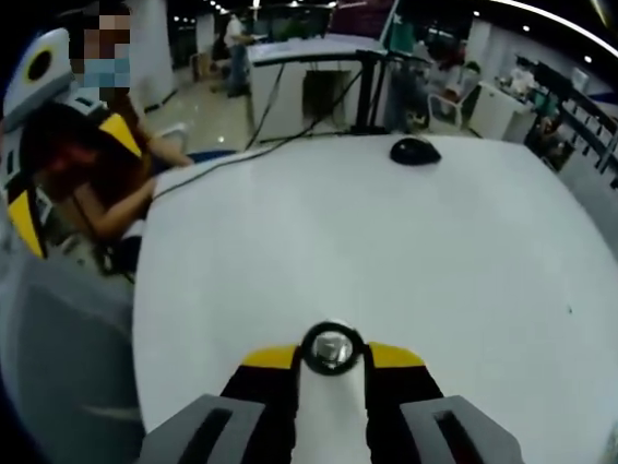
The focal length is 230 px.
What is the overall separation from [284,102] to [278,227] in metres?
1.783

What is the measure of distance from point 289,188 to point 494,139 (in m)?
3.056

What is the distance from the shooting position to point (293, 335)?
19.7cm

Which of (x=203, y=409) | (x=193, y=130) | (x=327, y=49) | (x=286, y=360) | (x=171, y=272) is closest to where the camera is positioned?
(x=203, y=409)

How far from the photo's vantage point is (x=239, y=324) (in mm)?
203

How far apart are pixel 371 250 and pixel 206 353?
20.7 centimetres

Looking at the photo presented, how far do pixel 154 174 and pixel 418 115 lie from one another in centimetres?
187.2

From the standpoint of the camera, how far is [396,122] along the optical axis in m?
1.696

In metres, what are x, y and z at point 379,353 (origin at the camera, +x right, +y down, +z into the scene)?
(0.029, 0.051, 0.085)

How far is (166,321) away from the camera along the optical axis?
0.199m

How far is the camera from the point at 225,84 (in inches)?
128.28

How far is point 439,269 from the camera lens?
23.9cm

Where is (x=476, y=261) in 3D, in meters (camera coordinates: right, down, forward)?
(0.219, 0.036, 0.244)

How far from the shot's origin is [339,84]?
1.744m

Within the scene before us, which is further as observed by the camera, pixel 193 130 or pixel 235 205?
pixel 193 130

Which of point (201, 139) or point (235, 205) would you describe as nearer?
point (235, 205)

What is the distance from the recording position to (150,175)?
0.568m

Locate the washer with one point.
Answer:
(330, 349)
